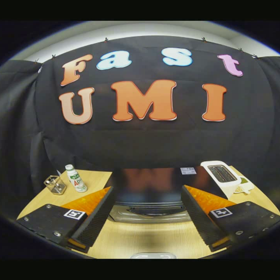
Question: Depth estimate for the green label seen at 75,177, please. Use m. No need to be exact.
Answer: Approximately 0.54 m.

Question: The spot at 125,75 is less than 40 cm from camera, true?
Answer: No.

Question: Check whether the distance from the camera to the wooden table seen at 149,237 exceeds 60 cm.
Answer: No.

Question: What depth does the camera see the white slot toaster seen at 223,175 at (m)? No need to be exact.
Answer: Approximately 0.43 m.

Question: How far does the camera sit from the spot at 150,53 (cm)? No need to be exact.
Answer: Approximately 65 cm.

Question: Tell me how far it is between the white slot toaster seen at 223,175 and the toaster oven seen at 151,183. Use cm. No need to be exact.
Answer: Approximately 32 cm.

